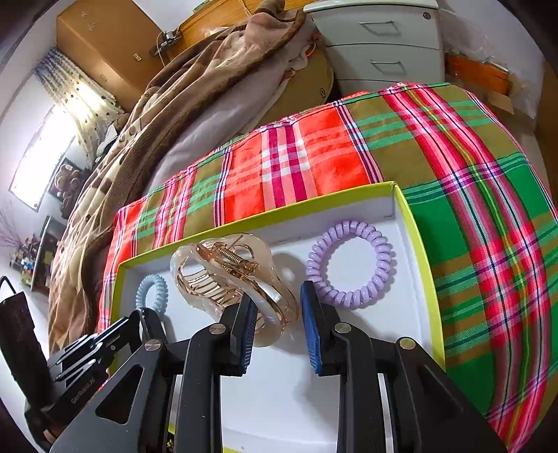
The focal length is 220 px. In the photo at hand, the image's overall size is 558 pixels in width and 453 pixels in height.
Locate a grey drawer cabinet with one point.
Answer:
[383,46]

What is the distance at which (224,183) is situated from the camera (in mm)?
205

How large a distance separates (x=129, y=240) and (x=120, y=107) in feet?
7.964

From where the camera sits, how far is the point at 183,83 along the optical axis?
26.53 inches

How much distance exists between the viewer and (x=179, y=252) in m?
0.129

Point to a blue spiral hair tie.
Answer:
[151,290]

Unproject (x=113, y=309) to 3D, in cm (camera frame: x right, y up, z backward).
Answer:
(-18.4, -8.5, -17.9)

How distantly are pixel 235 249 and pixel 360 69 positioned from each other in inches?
28.81

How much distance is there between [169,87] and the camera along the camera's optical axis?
0.741 metres

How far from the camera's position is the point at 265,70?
423 mm

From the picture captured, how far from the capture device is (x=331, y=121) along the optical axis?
180 millimetres

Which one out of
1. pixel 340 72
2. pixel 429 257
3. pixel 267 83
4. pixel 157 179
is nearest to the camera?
pixel 429 257

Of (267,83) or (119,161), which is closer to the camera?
(267,83)

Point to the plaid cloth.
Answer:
(488, 209)

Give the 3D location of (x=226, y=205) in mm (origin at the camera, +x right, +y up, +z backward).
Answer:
(-46, 26, -191)

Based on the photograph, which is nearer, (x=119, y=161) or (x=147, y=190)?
(x=147, y=190)

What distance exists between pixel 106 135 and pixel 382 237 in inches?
101.33

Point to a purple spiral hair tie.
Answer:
(349,265)

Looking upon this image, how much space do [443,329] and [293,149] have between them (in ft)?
0.599

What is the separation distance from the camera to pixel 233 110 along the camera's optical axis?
1.369 feet

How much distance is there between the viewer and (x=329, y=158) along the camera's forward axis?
164 millimetres
